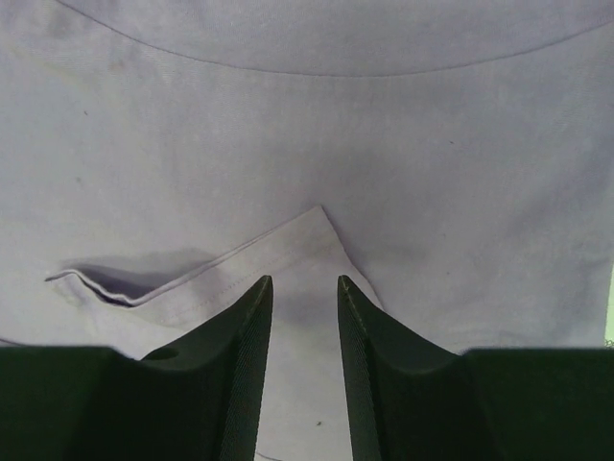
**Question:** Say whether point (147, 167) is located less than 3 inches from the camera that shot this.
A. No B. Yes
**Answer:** A.

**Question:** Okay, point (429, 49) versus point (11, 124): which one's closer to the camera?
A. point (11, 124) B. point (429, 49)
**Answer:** B.

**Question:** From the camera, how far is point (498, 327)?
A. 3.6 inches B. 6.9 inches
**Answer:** B.

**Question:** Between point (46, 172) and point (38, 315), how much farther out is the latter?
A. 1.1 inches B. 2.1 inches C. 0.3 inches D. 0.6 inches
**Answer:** B.

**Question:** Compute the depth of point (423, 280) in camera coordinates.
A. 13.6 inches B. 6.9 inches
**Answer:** B.

